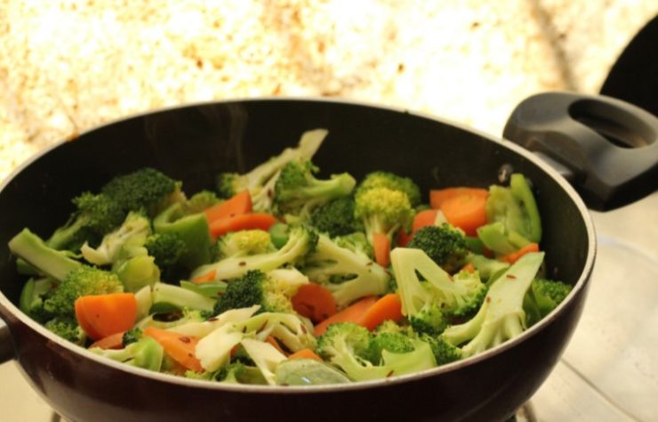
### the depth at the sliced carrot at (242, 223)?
Its depth is about 57.3 cm.

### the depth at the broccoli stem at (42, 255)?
Its depth is about 52.3 cm.

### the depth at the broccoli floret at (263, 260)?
Its depth is about 53.5 cm.

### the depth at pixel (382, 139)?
Its depth is about 61.2 cm.

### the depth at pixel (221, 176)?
Its depth is about 61.0 cm.

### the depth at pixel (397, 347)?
Its depth is about 46.7 cm.

